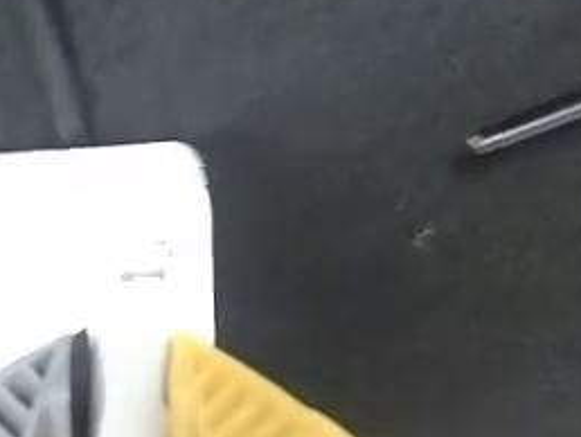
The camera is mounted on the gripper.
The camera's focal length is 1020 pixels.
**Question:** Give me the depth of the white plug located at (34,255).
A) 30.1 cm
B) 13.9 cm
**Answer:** B

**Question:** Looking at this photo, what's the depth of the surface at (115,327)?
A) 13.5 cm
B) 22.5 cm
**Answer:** A

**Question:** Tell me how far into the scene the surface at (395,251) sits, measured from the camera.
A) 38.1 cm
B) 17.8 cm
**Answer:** B

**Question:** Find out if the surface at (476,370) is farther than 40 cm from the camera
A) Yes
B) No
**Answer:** B

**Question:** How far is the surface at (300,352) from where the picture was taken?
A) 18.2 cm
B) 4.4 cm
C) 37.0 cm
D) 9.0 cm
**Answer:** A

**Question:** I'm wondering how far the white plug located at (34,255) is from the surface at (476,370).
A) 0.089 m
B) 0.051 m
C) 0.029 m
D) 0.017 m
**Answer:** A

